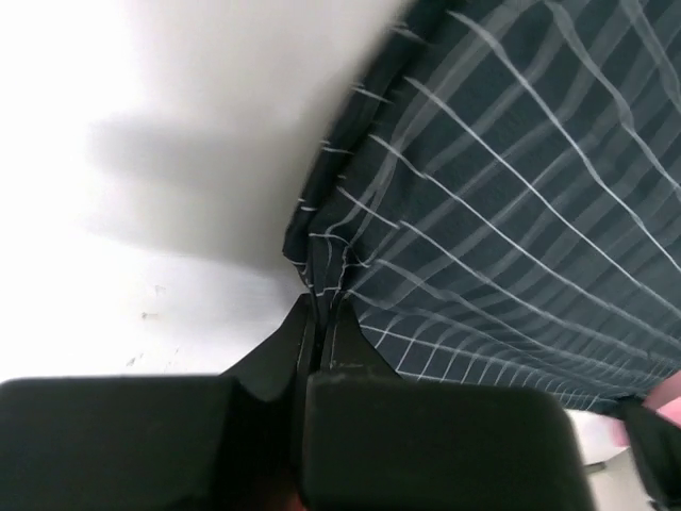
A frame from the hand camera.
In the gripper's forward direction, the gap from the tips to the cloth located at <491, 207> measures 1.2 inches.
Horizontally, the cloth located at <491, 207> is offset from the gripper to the right.
